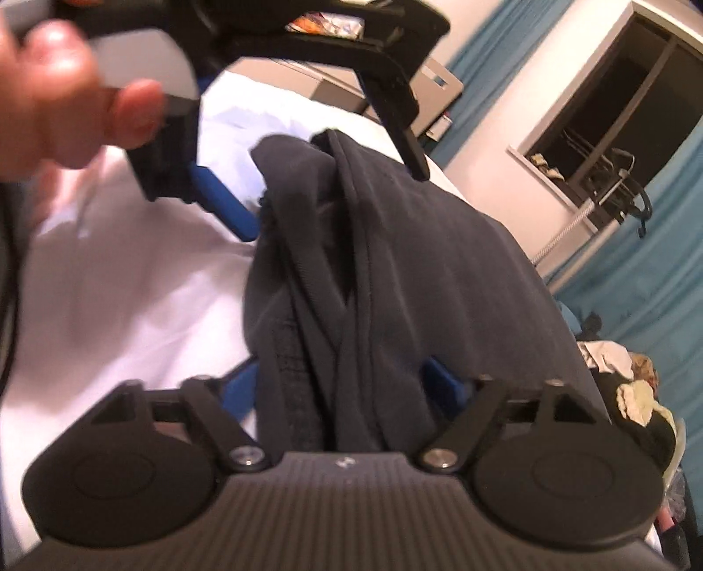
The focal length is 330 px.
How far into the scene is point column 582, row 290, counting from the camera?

Roughly 1.166 m

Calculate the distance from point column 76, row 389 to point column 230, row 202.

Roughly 0.140 m

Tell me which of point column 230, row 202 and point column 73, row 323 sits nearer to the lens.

Point column 73, row 323

